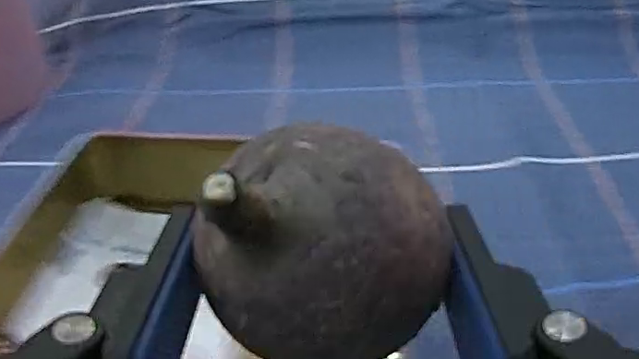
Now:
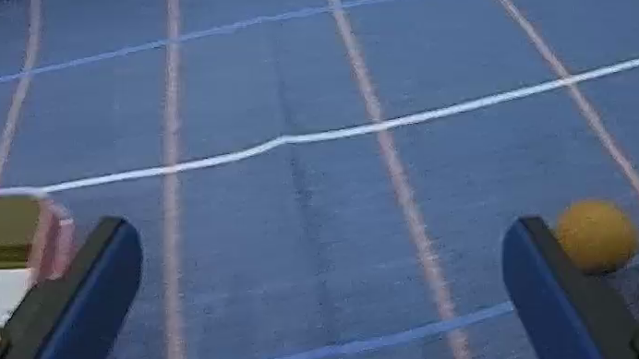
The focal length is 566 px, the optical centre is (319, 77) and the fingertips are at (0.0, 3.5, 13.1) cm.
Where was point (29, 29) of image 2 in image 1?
[275, 58]
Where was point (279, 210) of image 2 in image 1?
[528, 202]
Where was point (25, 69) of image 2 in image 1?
[277, 87]
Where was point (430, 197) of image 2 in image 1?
[633, 204]
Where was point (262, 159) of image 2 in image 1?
[508, 170]
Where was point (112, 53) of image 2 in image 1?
[359, 88]
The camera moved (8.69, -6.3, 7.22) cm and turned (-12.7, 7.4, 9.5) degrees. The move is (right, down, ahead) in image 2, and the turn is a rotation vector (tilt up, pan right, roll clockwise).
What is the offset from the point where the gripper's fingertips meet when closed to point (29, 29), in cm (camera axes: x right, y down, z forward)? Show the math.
In image 1: (275, 58)
Lens distortion: too large to triangulate
Depth ≈ 31.3 cm
Right of the camera ≈ -17.7 cm
Down from the camera ≈ -2.9 cm
From the fingertips = (right, down, depth) - fingertips = (-17.7, -2.9, 31.3) - (0.0, 3.5, 13.1) = (-17.7, -6.4, 18.2) cm
Between the fingers? no
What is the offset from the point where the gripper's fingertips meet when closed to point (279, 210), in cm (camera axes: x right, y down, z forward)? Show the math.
In image 1: (528, 202)
Lens distortion: too large to triangulate
Depth ≈ 20.6 cm
Right of the camera ≈ -1.5 cm
Down from the camera ≈ 5.0 cm
From the fingertips = (right, down, depth) - fingertips = (-1.5, 5.0, 20.6) - (0.0, 3.5, 13.1) = (-1.5, 1.5, 7.5) cm
Between the fingers? no
